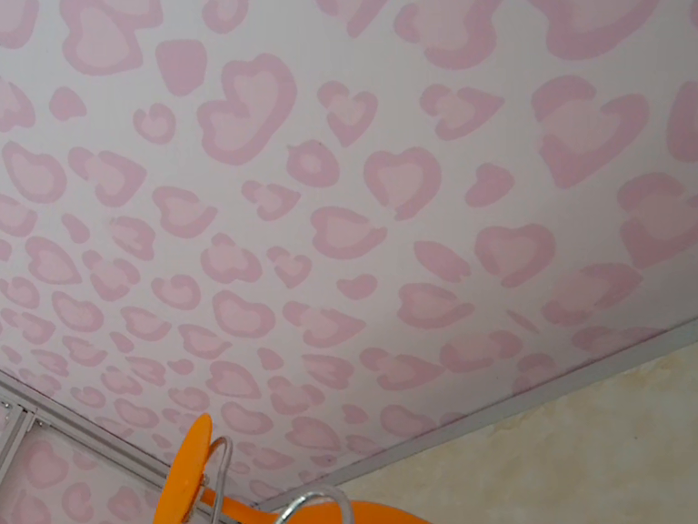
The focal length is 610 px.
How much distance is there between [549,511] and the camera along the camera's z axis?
0.561m

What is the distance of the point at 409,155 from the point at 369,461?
0.402 metres

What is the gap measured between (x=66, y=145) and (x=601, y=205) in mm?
445

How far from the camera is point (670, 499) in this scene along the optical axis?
501 millimetres

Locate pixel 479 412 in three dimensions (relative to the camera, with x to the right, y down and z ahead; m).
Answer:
(0.126, 0.151, 0.698)

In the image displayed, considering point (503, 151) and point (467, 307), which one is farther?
point (467, 307)

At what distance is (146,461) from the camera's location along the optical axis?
920 mm

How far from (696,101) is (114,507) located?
0.817m

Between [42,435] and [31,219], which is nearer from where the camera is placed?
[31,219]

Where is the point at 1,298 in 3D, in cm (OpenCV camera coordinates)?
(-44.9, 3.9, 71.6)

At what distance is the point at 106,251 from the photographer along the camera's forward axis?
2.098 feet

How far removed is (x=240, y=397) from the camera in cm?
77.9

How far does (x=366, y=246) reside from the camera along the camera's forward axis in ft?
1.945

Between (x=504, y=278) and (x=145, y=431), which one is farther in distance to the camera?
(x=145, y=431)

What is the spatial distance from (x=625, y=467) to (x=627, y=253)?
15.3 cm

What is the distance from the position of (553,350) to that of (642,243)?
12.8 cm

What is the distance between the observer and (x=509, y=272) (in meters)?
0.595

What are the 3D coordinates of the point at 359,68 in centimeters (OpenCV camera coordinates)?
(0.0, -12.7, 48.9)

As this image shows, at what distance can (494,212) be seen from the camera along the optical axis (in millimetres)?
557

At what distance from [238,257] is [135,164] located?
0.442 feet

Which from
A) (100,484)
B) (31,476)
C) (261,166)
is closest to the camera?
(261,166)

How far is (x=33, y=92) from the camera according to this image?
0.525 m

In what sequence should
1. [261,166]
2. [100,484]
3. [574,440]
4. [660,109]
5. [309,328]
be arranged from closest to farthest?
[660,109] → [261,166] → [574,440] → [309,328] → [100,484]
